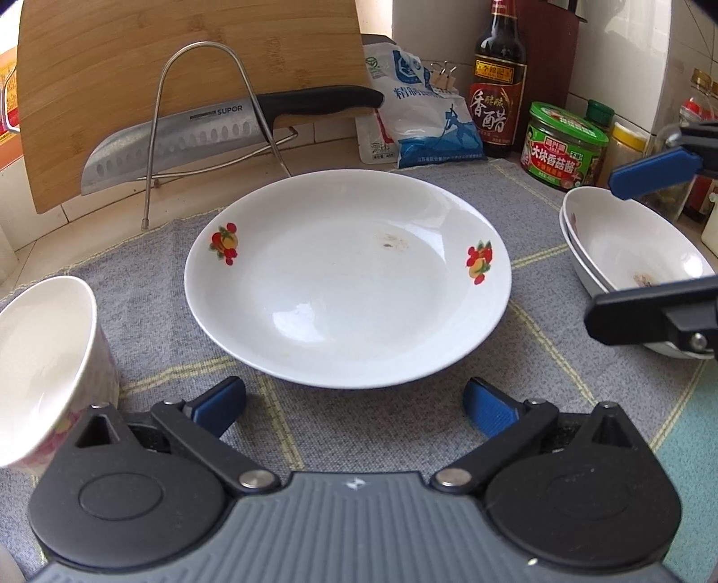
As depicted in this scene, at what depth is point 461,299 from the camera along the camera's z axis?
18.0 centimetres

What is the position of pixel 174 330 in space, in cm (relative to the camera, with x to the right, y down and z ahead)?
(-10.7, 1.7, 17.7)

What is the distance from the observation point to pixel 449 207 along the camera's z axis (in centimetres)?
21.7

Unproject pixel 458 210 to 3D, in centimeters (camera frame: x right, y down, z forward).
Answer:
(7.0, -6.2, 21.3)

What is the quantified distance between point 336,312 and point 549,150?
1.011 ft

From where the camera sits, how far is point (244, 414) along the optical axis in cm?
14.5

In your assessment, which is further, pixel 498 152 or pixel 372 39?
pixel 498 152

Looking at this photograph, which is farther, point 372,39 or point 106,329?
point 372,39

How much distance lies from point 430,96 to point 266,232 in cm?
24.7

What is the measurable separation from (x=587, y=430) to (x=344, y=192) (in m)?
0.22

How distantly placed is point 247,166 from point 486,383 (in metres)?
0.33

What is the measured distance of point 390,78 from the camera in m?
0.30

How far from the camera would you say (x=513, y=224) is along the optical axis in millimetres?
258

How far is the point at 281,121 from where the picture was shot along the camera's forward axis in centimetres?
27.5

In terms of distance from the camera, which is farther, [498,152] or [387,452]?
[498,152]

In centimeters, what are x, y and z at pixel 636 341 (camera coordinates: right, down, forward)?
(8.3, 1.2, 7.2)

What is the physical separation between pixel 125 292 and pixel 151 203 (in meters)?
0.14

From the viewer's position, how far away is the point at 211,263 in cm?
18.4

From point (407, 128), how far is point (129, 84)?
0.28m

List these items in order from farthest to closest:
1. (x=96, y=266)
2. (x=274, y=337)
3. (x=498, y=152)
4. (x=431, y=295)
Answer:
(x=498, y=152), (x=96, y=266), (x=431, y=295), (x=274, y=337)

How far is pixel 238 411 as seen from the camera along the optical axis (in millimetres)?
134

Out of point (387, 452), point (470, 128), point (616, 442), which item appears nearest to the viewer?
point (616, 442)

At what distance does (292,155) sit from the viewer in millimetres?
358
